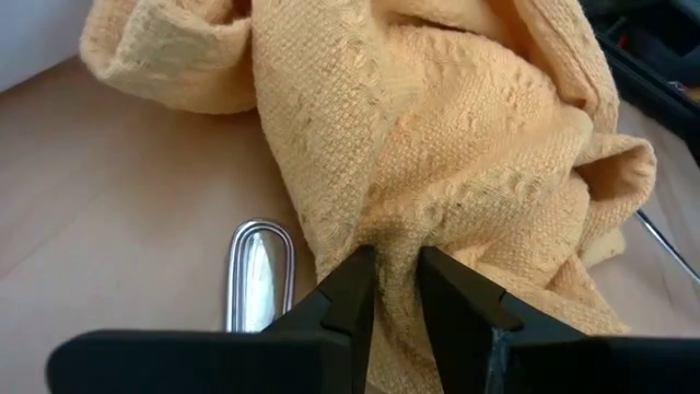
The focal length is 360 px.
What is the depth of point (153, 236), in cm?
10.3
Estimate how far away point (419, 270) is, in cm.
9.3
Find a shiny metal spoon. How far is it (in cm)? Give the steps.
Pixel: (260, 256)
Endpoints: (228, 274), (293, 279)
Apparent span = √((293 - 228)² + (279 - 274)²) = 65 px
Physical span ≈ 2.0 cm
Distance = focal length · physical span / apparent span = 360 · 2.0 / 65 = 11.1 cm
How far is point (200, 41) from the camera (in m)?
0.099
